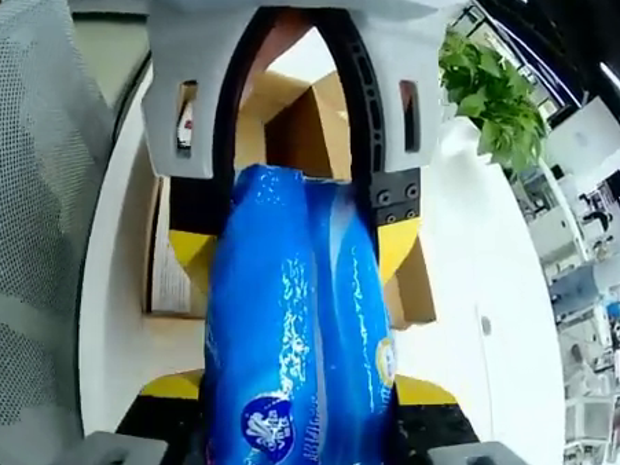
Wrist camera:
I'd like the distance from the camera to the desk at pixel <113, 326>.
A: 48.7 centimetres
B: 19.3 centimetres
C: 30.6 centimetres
B: 19.3 centimetres
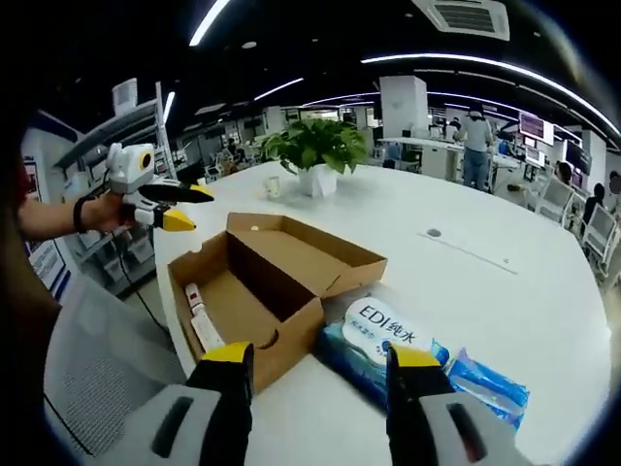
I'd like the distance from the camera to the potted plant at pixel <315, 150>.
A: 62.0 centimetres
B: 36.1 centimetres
A: 62.0 centimetres
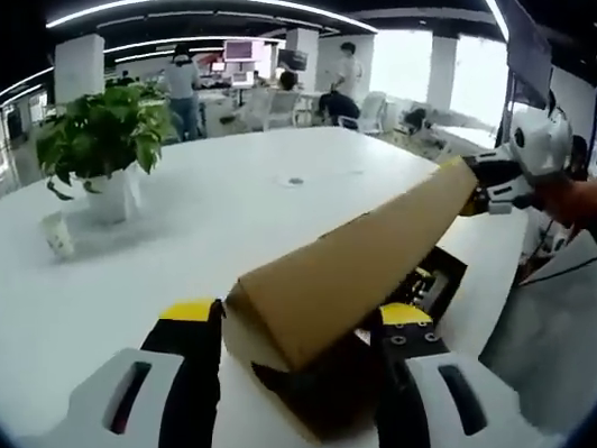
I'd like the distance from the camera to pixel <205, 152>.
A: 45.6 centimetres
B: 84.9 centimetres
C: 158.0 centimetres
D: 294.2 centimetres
B: 84.9 centimetres
